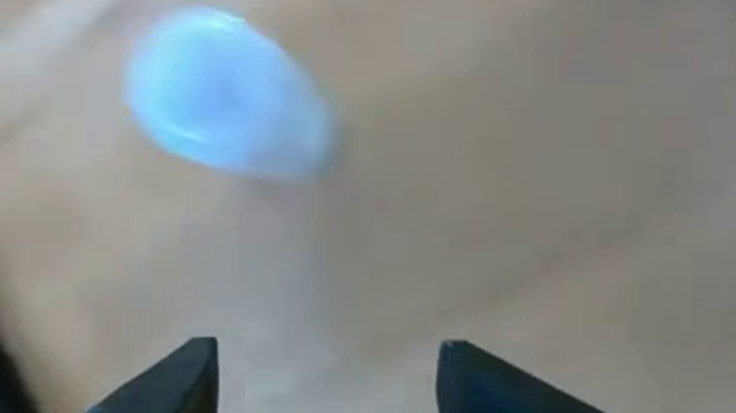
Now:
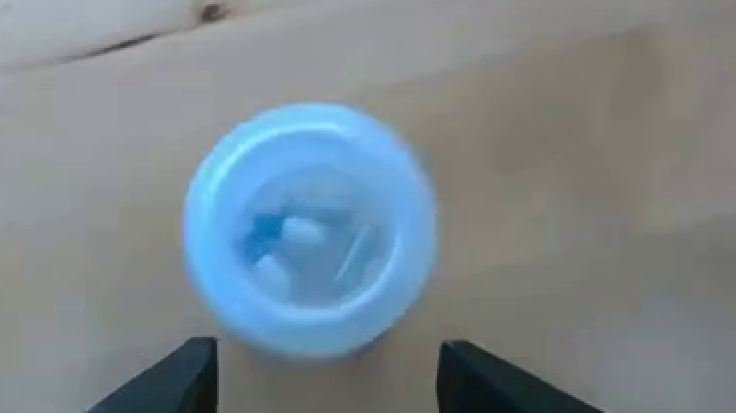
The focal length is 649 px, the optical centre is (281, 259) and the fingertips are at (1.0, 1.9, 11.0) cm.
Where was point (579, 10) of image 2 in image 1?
out of view
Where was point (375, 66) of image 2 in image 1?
out of view
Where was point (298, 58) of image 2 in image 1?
out of view
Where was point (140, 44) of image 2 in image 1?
[124, 11]
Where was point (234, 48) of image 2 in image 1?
out of view
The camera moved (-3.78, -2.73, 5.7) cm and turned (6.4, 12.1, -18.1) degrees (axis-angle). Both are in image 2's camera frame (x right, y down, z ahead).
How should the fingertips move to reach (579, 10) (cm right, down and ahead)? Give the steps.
In image 1: out of view, so can't triangulate
Depth: about 14.6 cm
Right of the camera = (x - centre x) * depth / focal length = (579 - 281) * 14.6 / 649 = 6.7 cm
Down from the camera = (y - centre y) * depth / focal length = (10 - 259) * 14.6 / 649 = -5.6 cm
From the fingertips = (right, down, depth) - fingertips = (6.7, -5.6, 14.6) - (1.0, 1.9, 11.0) = (5.7, -7.5, 3.6) cm
Between the fingers? no
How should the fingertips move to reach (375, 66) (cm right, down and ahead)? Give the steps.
In image 1: out of view, so can't triangulate
Depth: about 14.8 cm
Right of the camera = (x - centre x) * depth / focal length = (375 - 281) * 14.8 / 649 = 2.1 cm
Down from the camera = (y - centre y) * depth / focal length = (66 - 259) * 14.8 / 649 = -4.4 cm
From the fingertips = (right, down, depth) - fingertips = (2.1, -4.4, 14.8) - (1.0, 1.9, 11.0) = (1.1, -6.3, 3.8) cm
Between the fingers? no
